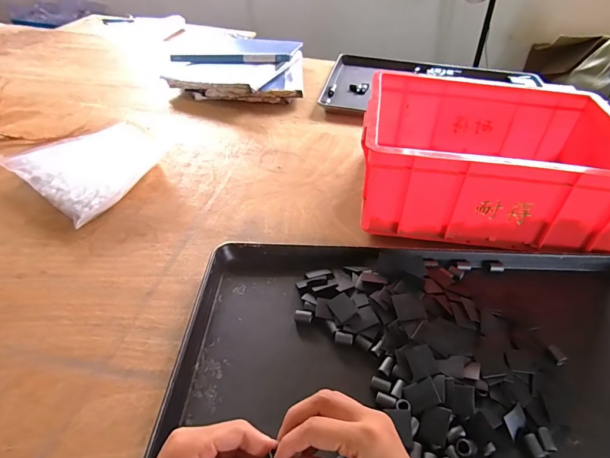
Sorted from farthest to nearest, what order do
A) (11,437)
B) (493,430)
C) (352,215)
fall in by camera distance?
(352,215) > (11,437) > (493,430)

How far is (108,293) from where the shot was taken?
0.491 meters

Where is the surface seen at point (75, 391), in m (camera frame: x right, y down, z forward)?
(-0.226, 0.163, 0.398)

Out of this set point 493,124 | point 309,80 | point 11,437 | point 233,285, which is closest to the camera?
point 11,437

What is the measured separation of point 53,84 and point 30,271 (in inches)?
26.47

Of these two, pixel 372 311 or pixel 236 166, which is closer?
pixel 372 311

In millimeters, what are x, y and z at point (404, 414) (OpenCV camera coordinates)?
(96, 178, 346)

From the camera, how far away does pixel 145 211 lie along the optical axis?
61.8 cm

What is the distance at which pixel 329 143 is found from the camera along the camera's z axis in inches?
31.24

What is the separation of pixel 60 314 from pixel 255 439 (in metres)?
0.303

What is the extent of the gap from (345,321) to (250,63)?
782 millimetres

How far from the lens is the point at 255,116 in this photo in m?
0.880

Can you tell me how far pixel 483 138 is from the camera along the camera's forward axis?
712 millimetres

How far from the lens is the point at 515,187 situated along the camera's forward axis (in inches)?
18.66

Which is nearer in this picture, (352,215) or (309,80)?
(352,215)

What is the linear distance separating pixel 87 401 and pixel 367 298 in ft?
1.002

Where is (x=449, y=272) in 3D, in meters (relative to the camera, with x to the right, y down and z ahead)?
(0.198, 0.059, 0.491)

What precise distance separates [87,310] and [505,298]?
1.695ft

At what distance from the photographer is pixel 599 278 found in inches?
19.25

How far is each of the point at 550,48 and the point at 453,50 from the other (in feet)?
1.989

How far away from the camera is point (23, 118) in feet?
2.821

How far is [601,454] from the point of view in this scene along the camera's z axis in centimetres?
32.4

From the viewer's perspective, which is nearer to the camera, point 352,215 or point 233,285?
point 233,285
